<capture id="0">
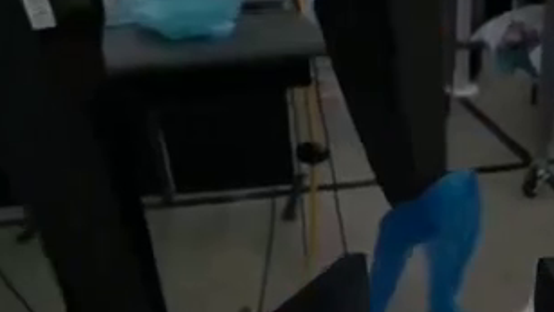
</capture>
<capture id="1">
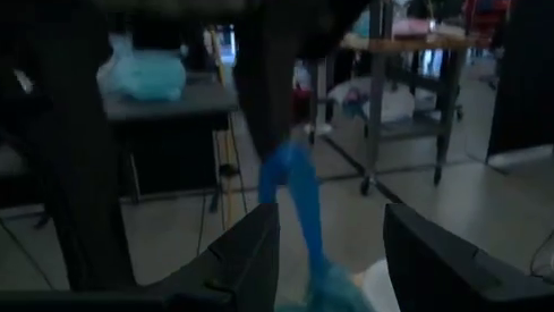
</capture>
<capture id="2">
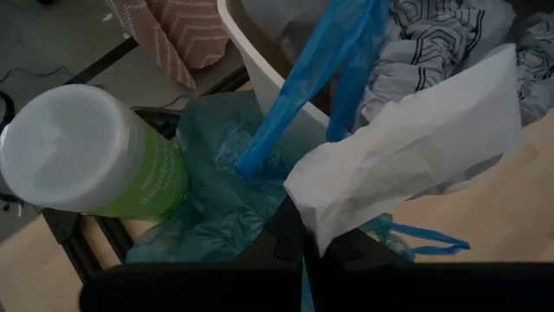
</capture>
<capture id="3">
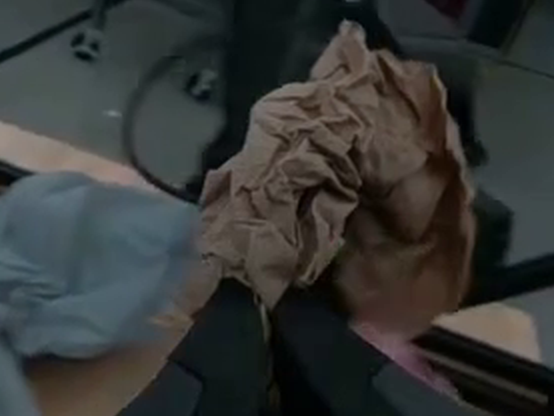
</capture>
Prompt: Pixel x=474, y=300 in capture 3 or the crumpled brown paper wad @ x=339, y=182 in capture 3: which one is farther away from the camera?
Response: Looks like pixel x=474, y=300 in capture 3.

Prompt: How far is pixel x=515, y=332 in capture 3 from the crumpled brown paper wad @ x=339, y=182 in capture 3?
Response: About 70 cm, straight-line.

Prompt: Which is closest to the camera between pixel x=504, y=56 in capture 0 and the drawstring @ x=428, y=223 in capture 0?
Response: The drawstring @ x=428, y=223 in capture 0 is the nearer one.

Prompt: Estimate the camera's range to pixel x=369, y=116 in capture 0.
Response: Estimated at 12 cm.

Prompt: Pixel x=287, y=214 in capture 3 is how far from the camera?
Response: 11 cm or so.

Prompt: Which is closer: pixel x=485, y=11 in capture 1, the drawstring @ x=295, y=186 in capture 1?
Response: The drawstring @ x=295, y=186 in capture 1 is in front.

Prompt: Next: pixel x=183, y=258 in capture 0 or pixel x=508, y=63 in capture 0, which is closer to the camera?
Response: Should be pixel x=183, y=258 in capture 0.

